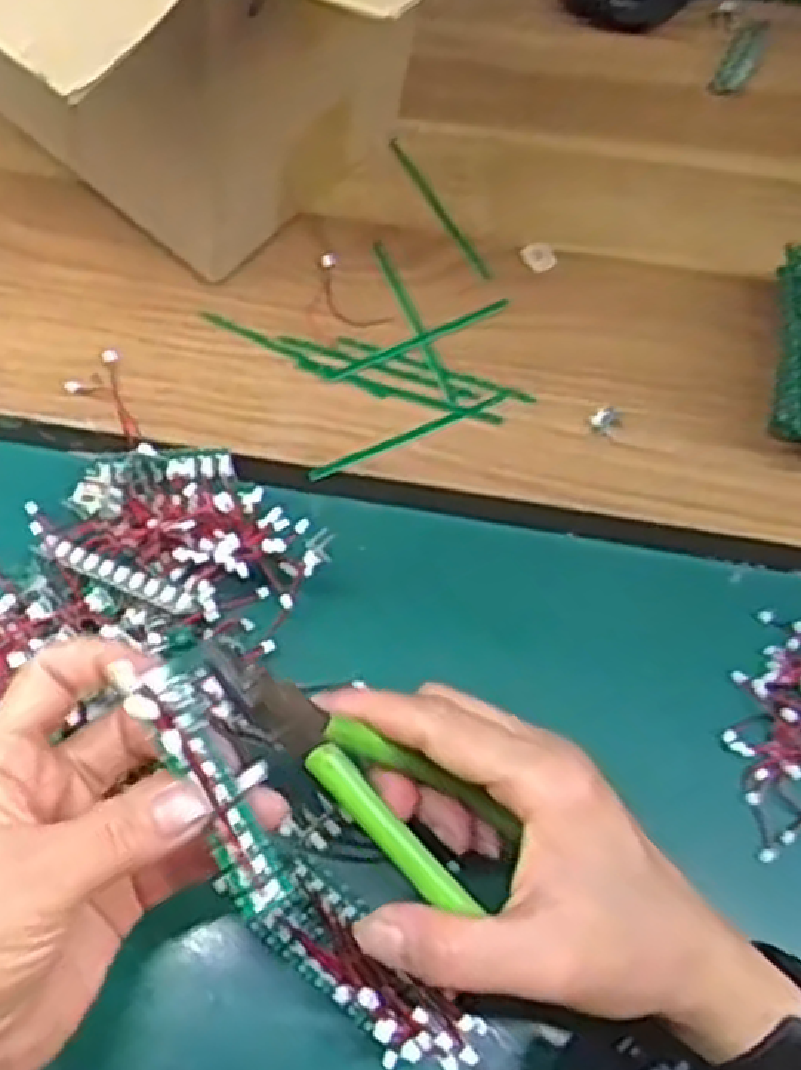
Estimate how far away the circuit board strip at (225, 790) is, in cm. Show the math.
Opposite edges: (160, 665), (283, 908)
Actual size ≈ 7.7 cm
Size in pixels = √((283 − 160)² + (908 − 665)²) = 272 px
Focal length ≈ 1160 px
Depth = focal length × actual size / size in pixels = 1160 × 7.7 / 272 = 32.8 cm
